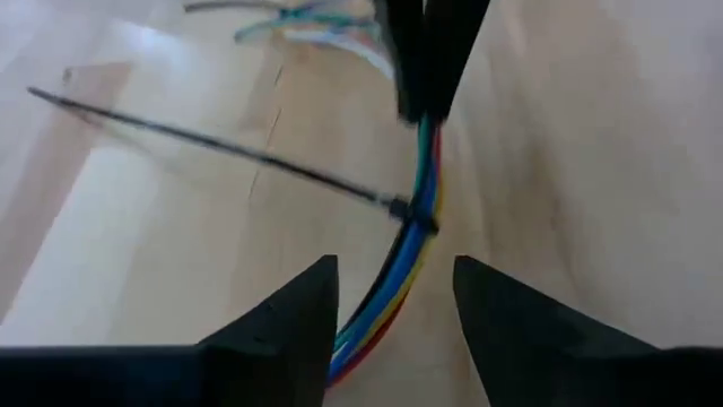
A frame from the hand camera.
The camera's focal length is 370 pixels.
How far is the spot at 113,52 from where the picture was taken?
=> roughly 23.6 cm
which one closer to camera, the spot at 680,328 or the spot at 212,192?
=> the spot at 680,328
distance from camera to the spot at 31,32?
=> roughly 25.9 cm
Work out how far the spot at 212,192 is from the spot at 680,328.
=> roughly 19.4 cm
